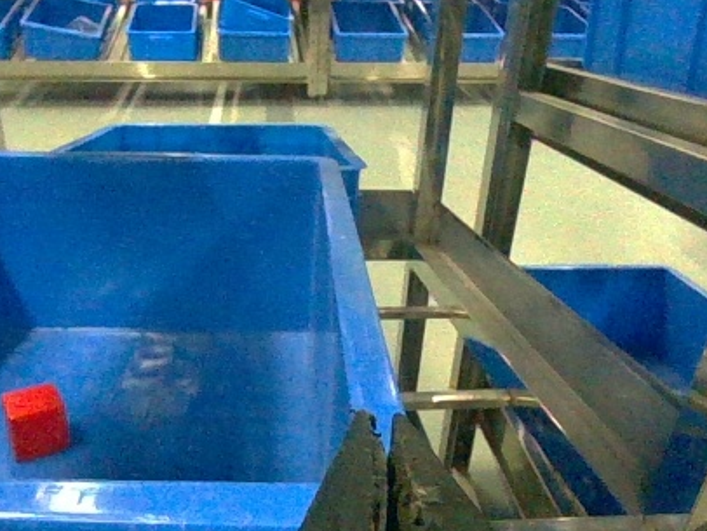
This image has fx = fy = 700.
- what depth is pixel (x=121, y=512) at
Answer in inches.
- About 6.8 inches
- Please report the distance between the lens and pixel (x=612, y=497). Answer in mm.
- About 484 millimetres
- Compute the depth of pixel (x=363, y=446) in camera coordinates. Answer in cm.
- About 8.8 centimetres
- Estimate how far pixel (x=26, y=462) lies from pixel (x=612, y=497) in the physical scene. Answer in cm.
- About 40.0 centimetres
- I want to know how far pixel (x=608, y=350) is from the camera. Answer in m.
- About 0.560 metres
